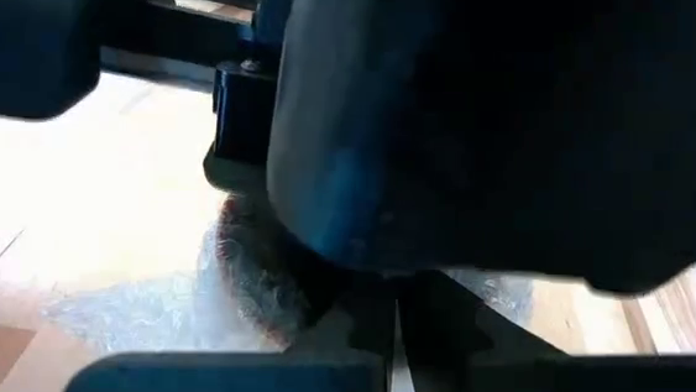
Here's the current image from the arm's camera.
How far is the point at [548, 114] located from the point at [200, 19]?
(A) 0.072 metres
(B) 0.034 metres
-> A
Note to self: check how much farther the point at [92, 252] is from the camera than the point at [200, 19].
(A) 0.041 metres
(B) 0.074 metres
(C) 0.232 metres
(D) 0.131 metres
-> D
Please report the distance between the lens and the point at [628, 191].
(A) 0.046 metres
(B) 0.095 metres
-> A
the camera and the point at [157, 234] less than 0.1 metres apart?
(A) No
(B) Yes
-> A
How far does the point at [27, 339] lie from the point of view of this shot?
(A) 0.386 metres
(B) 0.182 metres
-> B
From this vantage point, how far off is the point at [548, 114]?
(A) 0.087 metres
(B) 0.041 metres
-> B
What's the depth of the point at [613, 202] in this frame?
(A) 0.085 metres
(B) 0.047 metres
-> B
